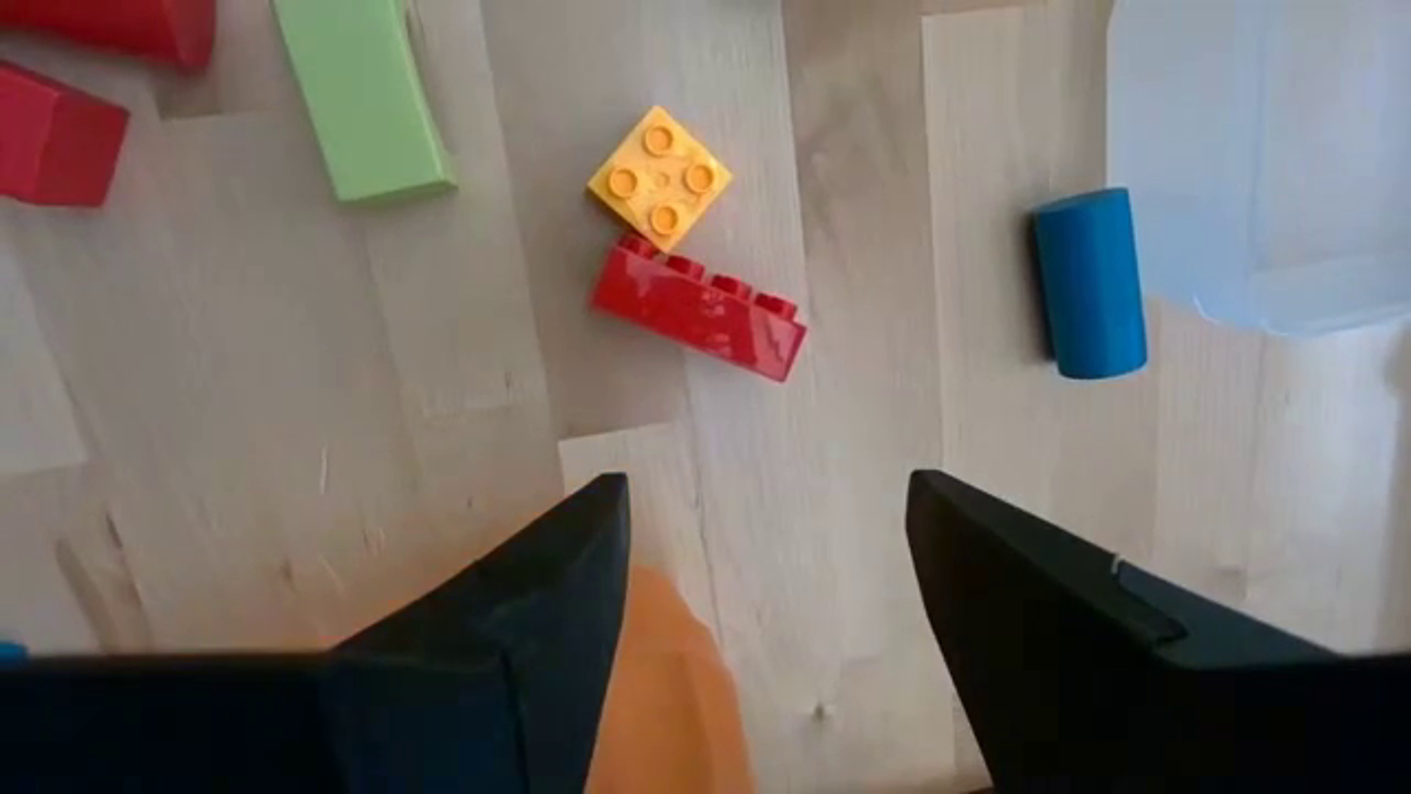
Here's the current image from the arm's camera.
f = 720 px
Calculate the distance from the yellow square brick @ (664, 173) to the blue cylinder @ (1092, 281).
148mm
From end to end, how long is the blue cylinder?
64mm
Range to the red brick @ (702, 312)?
215mm
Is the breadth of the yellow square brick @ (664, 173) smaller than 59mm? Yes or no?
Yes
